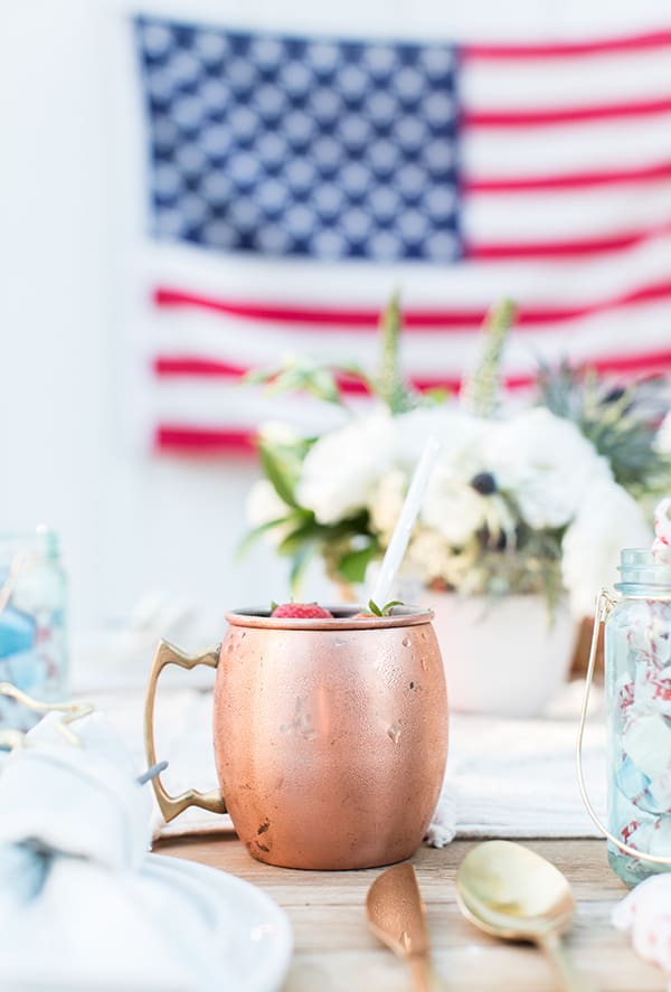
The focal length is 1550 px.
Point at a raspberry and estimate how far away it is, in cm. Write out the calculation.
Location: (302, 611)
Opposite edges: (273, 610), (332, 614)
Size in pixels = √((332 − 273)² + (614 − 610)²) = 59 px
Physical size ≈ 2.4 cm
Depth = focal length × physical size ÷ size in pixels = 1550 × 2.4 ÷ 59 = 63.1 cm
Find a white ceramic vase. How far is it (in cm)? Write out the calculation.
Location: (502, 651)
Opposite edges: (422, 604), (567, 674)
Size in pixels = √((567 − 422)² + (674 − 604)²) = 161 px
Physical size ≈ 9.9 cm
Depth = focal length × physical size ÷ size in pixels = 1550 × 9.9 ÷ 161 = 95.3 cm
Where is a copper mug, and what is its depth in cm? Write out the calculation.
Location: (321, 735)
Opposite edges: (147, 699), (444, 759)
Size in pixels = √((444 − 147)² + (759 − 699)²) = 303 px
Physical size ≈ 11.8 cm
Depth = focal length × physical size ÷ size in pixels = 1550 × 11.8 ÷ 303 = 60.4 cm
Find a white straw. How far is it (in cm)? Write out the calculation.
Location: (406, 522)
Opposite edges: (377, 603), (435, 437)
Size in pixels = √((435 − 377)² + (603 − 437)²) = 176 px
Physical size ≈ 7.5 cm
Depth = focal length × physical size ÷ size in pixels = 1550 × 7.5 ÷ 176 = 66.1 cm
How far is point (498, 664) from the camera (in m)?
0.95
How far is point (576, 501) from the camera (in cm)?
90.3
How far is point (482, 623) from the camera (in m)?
0.95
